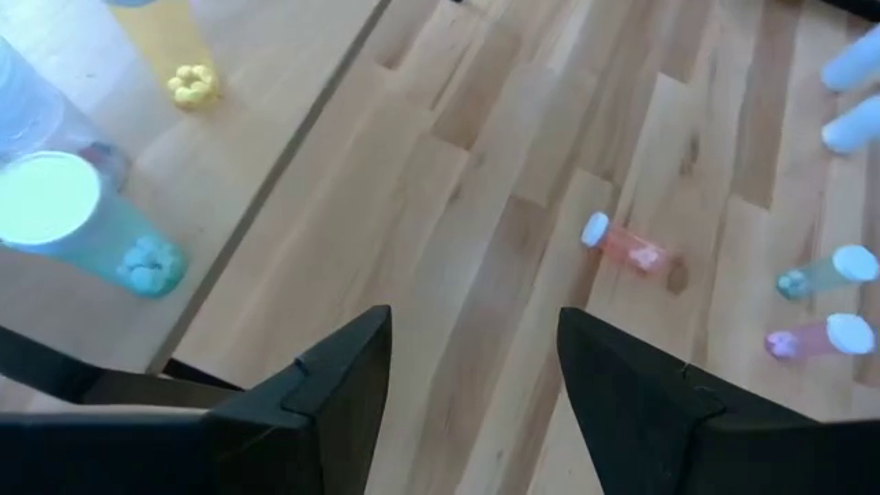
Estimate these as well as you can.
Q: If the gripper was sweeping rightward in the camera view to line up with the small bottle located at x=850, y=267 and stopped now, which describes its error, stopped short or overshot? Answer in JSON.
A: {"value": "stopped short"}
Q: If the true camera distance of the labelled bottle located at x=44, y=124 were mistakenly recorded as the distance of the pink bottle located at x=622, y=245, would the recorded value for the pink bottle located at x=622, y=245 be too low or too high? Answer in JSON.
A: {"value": "too low"}
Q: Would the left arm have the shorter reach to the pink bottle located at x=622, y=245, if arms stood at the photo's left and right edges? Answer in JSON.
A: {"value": "no"}
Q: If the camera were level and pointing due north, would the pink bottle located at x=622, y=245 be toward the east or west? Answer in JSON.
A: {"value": "east"}
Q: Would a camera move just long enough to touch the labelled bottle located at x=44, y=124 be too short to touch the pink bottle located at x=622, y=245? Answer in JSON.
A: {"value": "yes"}
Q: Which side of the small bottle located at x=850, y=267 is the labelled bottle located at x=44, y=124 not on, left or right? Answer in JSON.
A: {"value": "right"}
